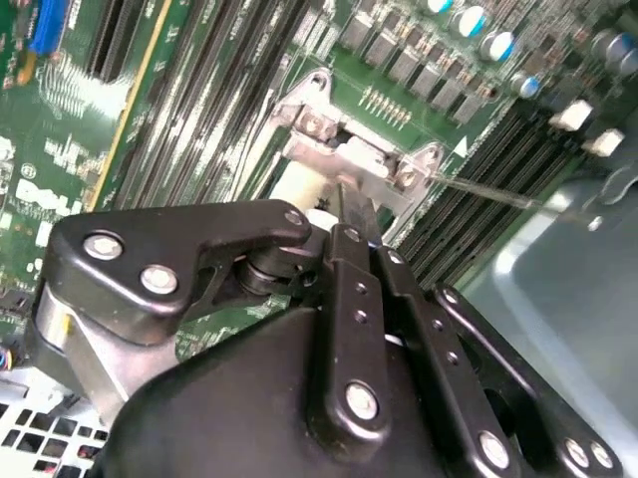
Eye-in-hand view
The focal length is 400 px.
> how far is it the cpu at (296,185) to point (159,289)
A) 99 mm
B) 46 mm
C) 212 mm
D) 22 mm
A) 99 mm
> Which is closest to the camera between point (261,297) and the cpu at (296,185)?
A) the cpu at (296,185)
B) point (261,297)
B) point (261,297)
> Under 100 mm from the camera, point (75,441)?
A) Yes
B) No
B) No
> Now determine: point (227,370) or point (553,400), which is farther from the camera?
A) point (227,370)
B) point (553,400)
B) point (553,400)
> what is distance of point (159,289) to the camera
A) 19 mm
B) 67 mm
C) 10 mm
D) 36 mm
B) 67 mm
> Tell me how far it is between point (553,400) and point (261,297).
A) 17 mm
B) 37 mm
C) 170 mm
D) 79 mm
D) 79 mm
